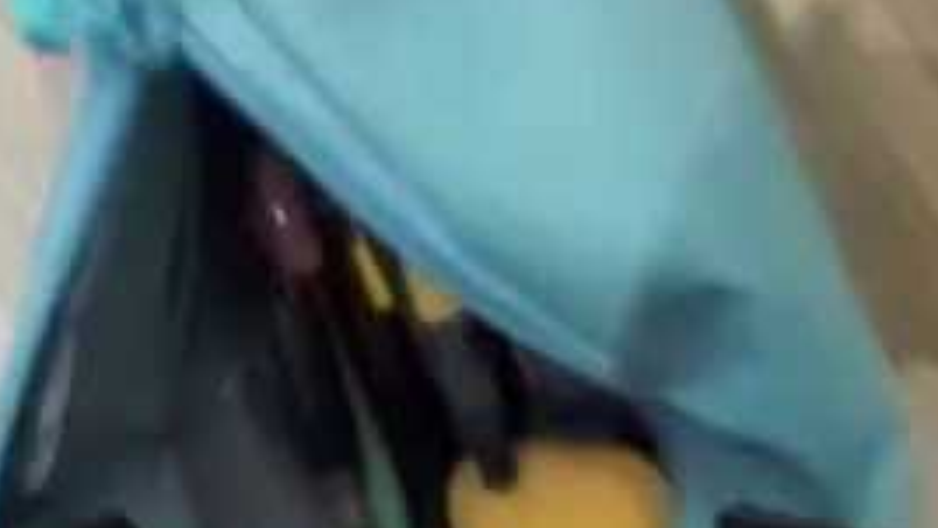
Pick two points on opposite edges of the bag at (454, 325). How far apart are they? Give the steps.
True size ≈ 13.3 cm
Endpoints: (19, 325), (862, 325)
Size in the image = 862 - 19 = 843 px
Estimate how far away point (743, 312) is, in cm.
20.2
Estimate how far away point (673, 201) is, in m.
0.196
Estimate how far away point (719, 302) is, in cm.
20.1
